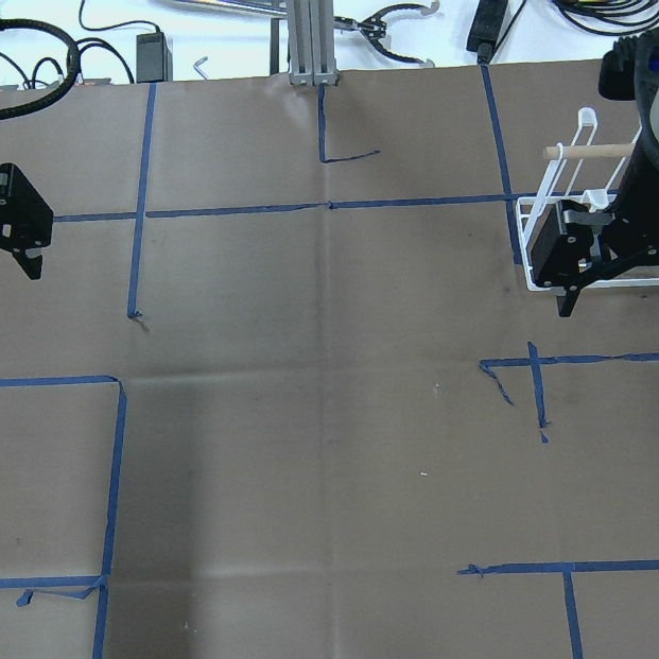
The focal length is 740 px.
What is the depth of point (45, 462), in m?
0.861
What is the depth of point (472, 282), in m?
0.926
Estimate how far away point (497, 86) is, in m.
1.048
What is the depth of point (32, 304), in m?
0.944
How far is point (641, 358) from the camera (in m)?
0.869
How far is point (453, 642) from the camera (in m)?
0.750
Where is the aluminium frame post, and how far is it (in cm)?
(311, 57), 102.7 cm
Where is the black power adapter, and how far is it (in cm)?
(153, 56), 121.2 cm
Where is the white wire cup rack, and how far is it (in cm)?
(582, 174), 97.5 cm
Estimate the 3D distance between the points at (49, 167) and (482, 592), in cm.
79.9
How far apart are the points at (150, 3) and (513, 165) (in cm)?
71.3
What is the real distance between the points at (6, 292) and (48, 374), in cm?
13.7
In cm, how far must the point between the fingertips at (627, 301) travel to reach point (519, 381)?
33.3
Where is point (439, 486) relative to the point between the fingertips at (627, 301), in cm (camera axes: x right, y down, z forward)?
-8.6, 17.4, 28.6
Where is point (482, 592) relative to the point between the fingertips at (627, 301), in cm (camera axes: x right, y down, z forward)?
-5.1, 27.7, 23.4
